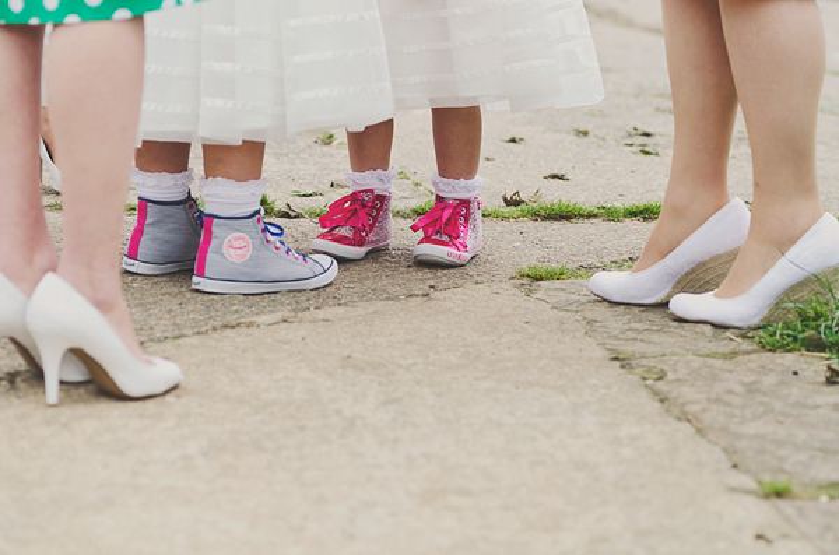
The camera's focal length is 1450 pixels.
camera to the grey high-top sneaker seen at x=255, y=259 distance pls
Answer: 6.6 ft
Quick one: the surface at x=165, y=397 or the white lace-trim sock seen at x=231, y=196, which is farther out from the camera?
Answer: The white lace-trim sock seen at x=231, y=196
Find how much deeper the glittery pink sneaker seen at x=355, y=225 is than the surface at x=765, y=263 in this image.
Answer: 1.2 ft
